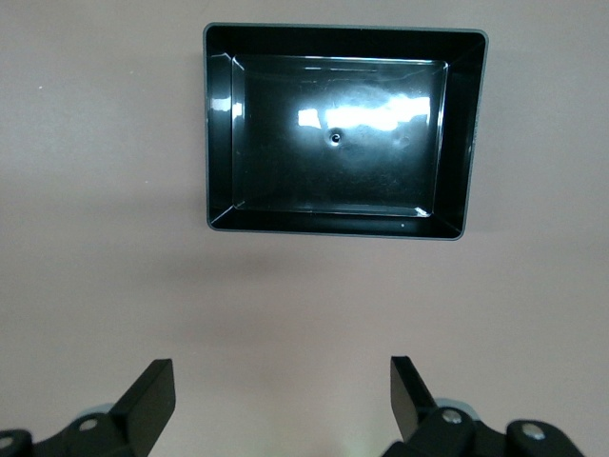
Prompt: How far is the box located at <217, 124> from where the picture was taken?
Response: Approximately 49.0 centimetres.

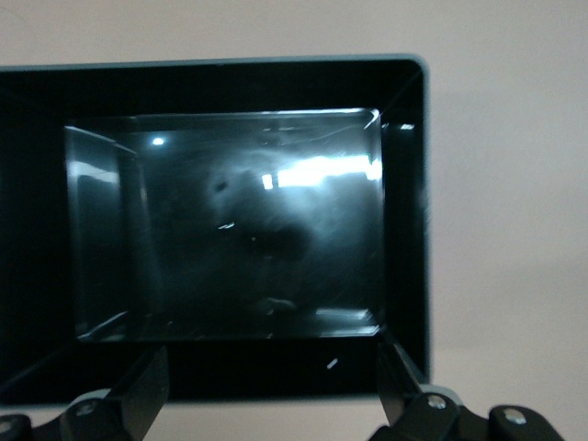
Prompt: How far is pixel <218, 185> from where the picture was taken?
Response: Approximately 34.1 centimetres.

